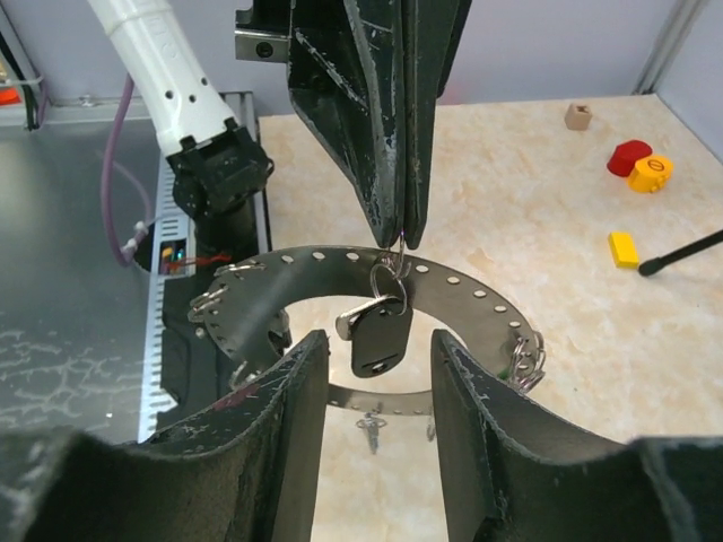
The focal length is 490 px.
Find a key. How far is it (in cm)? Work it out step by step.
Pixel: (381, 330)
Endpoints: (353, 337), (408, 337)
Apparent span = 408 - 353 = 55 px
Actual span: about 2.1 cm
Depth = focal length * actual span / apparent span = 490 * 2.1 / 55 = 18.7 cm
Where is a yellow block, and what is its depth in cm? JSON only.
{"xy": [620, 239], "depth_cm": 62.4}
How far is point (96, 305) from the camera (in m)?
0.503
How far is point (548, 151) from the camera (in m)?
0.743
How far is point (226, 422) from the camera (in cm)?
7.9
